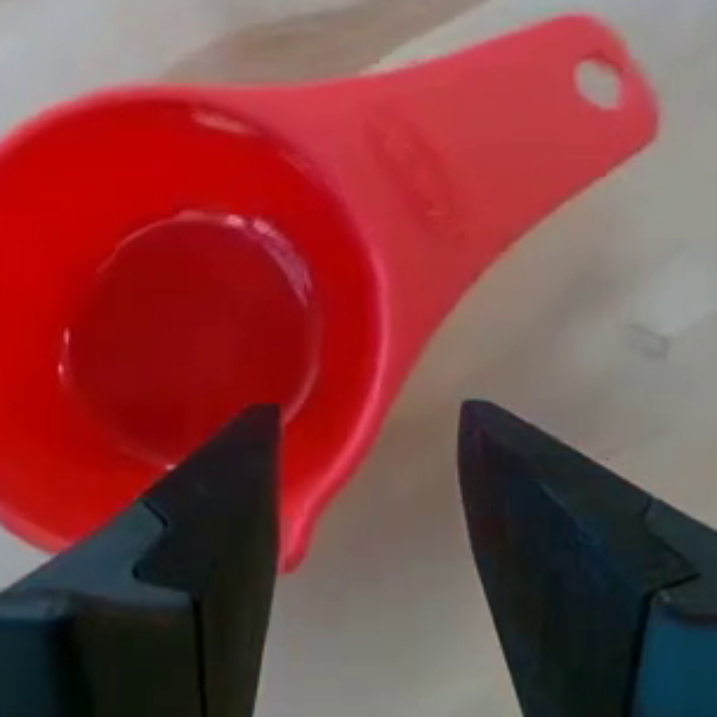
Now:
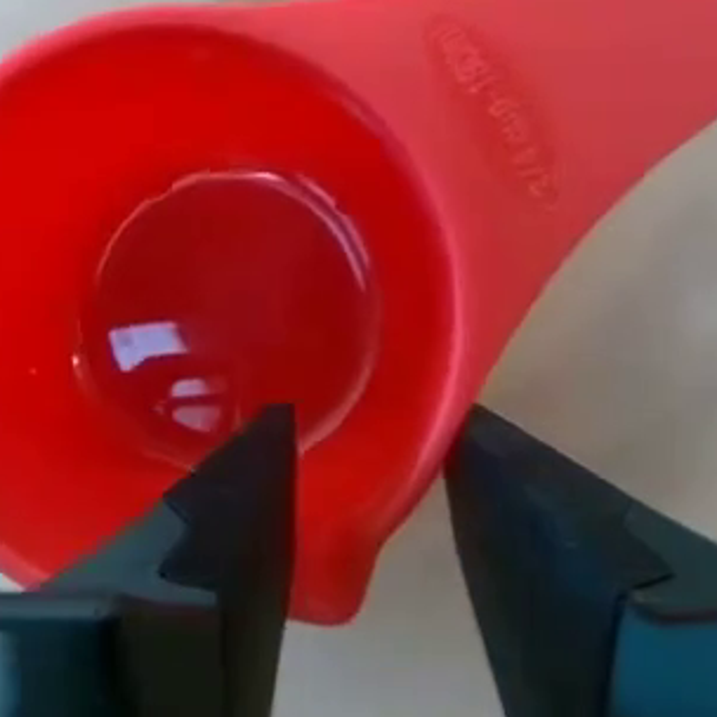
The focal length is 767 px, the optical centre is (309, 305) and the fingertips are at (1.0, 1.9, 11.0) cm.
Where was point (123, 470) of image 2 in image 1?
[102, 464]
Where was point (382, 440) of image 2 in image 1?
[320, 429]
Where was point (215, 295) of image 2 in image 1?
[185, 316]
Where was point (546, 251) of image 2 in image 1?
[453, 283]
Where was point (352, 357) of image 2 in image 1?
[292, 361]
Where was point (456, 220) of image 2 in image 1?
[384, 258]
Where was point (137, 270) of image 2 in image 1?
[121, 293]
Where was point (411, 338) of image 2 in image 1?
[341, 344]
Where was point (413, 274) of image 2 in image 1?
[348, 299]
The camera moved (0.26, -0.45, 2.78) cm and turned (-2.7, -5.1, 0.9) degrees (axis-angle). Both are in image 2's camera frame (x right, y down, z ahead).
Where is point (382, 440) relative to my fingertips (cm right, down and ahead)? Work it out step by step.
Same point in image 1: (320, 429)
Lens distortion: small
With the camera's turn undone = (320, 429) rotated by (2.7, 5.1, -0.9) degrees = (390, 392)
Shift in y = 392 - 440 = -48 px
Pixels from centre = 392 - 305 = 87 px
Depth = (focal length * move down - pixels from centre * move ahead) / shift = (767 * (-0.45) - 87 * 2.78) / (-48) = (-345.15 - 241.86) / (-48) = -587.01 / (-48) = 12.2 cm
Right of the camera = (x - centre x) * depth / focal length = (382 - 309) * 12.2 / 767 = 1.2 cm
Down from the camera = (y - centre y) * depth / focal length = (440 - 305) * 12.2 / 767 = 2.1 cm
From the fingertips = (right, down, depth) - fingertips = (1.2, 2.1, 12.2) - (1.0, 1.9, 11.0) = (0.2, 0.2, 1.2) cm
Between the fingers? maybe
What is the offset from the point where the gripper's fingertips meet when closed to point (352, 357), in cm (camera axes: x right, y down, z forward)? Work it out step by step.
Same point in image 1: (292, 361)
Lens distortion: small
With the camera's turn undone = (292, 361) rotated by (2.7, 5.1, -0.9) degrees = (361, 325)
Shift in y = 325 - 357 = -32 px
Pixels from centre = 325 - 305 = 20 px
Depth = (focal length * move down - pixels from centre * move ahead) / shift = (767 * (-0.45) - 20 * 2.78) / (-32) = (-345.15 - 55.6) / (-32) = -400.75 / (-32) = 12.5 cm
Right of the camera = (x - centre x) * depth / focal length = (352 - 309) * 12.5 / 767 = 0.7 cm
Down from the camera = (y - centre y) * depth / focal length = (357 - 305) * 12.5 / 767 = 0.8 cm
From the fingertips = (right, down, depth) - fingertips = (0.7, 0.8, 12.5) - (1.0, 1.9, 11.0) = (-0.3, -1.1, 1.5) cm
Between the fingers? no
